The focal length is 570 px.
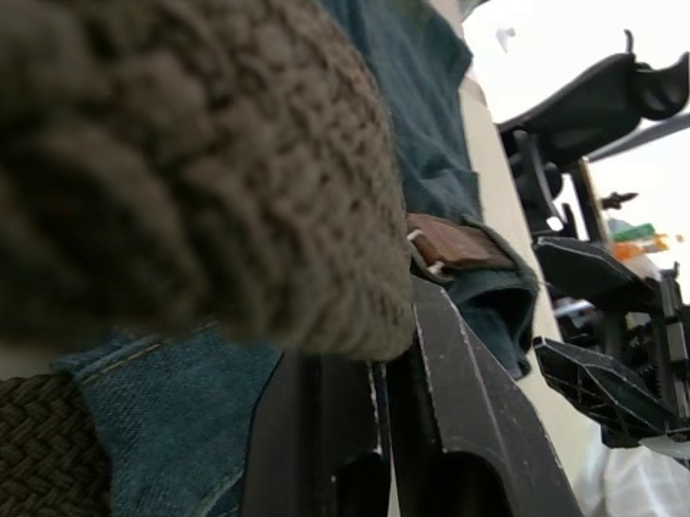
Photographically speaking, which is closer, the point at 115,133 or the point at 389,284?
the point at 115,133

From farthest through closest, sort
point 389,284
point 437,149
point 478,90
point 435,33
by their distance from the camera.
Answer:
1. point 478,90
2. point 435,33
3. point 437,149
4. point 389,284

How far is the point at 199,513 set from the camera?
151 millimetres

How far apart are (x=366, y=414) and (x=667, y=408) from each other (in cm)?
23.8

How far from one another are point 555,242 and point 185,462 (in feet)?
0.63

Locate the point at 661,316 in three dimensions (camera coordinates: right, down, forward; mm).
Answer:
(152, 28, 276)

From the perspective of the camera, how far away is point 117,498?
135 mm

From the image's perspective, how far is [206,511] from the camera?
154 millimetres

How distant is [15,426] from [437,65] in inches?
18.37

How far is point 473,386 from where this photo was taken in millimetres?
66

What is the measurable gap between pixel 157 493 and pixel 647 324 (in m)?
0.24

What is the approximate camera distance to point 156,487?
14.4 centimetres

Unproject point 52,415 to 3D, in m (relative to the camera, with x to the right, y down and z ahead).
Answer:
(-0.067, 0.036, 0.127)

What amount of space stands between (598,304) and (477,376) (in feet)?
0.81

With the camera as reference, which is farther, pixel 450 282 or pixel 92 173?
pixel 450 282

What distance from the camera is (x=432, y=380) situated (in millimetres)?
65

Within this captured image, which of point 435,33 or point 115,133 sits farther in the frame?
point 435,33

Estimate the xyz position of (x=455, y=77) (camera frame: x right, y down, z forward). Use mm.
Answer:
(105, -172, 543)

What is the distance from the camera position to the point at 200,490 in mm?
153

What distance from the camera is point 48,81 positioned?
4.0 cm

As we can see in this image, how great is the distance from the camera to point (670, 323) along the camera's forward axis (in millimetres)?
272

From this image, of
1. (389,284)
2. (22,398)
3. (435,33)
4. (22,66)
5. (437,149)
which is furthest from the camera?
(435,33)

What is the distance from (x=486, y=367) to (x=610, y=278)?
0.23m
